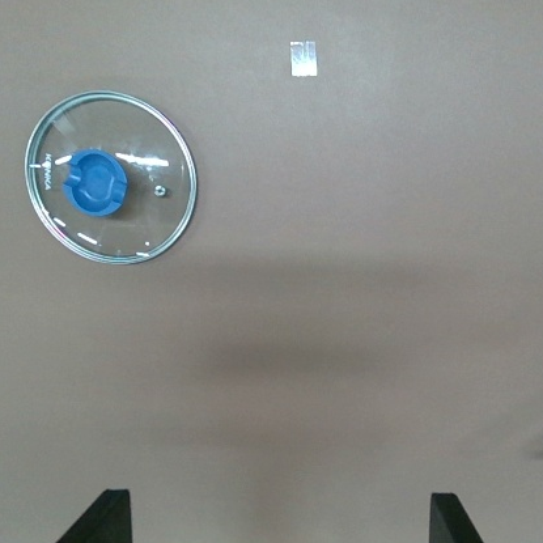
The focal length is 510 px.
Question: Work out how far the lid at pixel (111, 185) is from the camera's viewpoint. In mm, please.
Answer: 486 mm

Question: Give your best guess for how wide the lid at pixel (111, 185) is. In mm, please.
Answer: 174 mm

